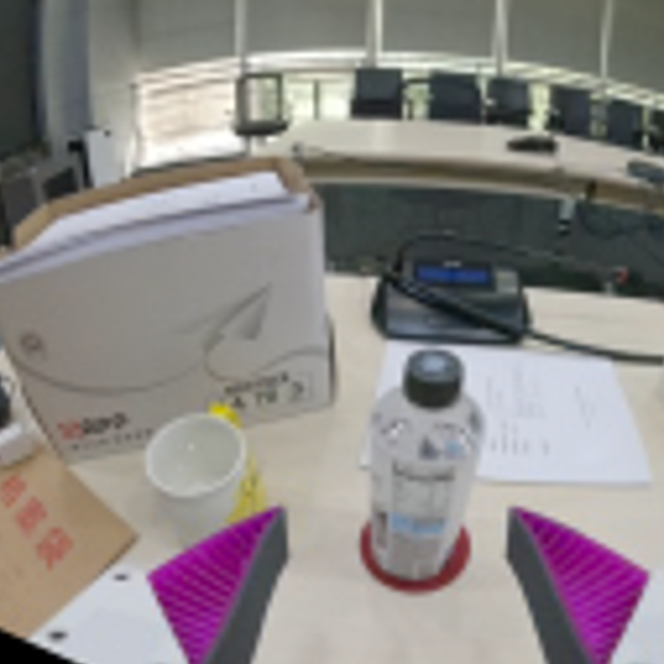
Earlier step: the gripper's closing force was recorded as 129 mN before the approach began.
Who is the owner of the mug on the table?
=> The photo does not show who owns the mug, so I cannot tell.
Could you check if the white sheet at (546, 410) is closer to the camera than 100 centimeters?
=> yes
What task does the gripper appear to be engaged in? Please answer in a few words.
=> Picking up or placing a bottle
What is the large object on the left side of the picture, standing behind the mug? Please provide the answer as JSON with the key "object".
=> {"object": "white cardboard box holding papers"}
For this image, is the worktop at (588, 504) less than 27 centimeters away from the camera?
=> no
Of the large white box at (159, 284) and the point at (541, 332), which is a longer way from the camera? Answer in a sentence.
=> In terms of distance to the camera, between the large white box at (159, 284) and the point at (541, 332) the larger belongs to the point at (541, 332).
Let me check the distance from the large white box at (159, 284) to the small pale cup at (196, 457). Answer in a sentence.
=> distance from the large white box at (159, 284) to the small pale cup at (196, 457) is roughly 14.7 centimeters
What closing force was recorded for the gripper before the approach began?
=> The recorded closing force was 129 mN.
